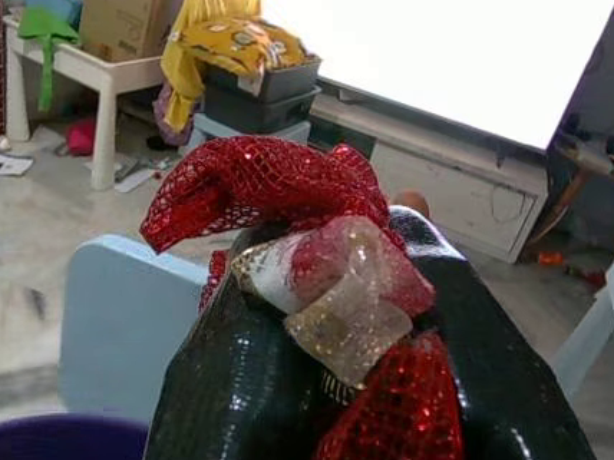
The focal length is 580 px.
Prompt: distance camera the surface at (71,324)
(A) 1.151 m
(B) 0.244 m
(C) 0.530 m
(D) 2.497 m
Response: (C)

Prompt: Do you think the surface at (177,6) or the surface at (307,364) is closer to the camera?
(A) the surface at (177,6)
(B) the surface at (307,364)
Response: (B)

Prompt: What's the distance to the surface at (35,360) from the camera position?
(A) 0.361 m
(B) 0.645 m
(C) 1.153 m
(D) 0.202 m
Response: (C)

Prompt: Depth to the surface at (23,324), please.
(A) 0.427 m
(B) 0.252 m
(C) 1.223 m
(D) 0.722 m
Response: (C)

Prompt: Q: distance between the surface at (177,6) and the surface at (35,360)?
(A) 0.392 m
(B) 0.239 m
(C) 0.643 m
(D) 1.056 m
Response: (D)

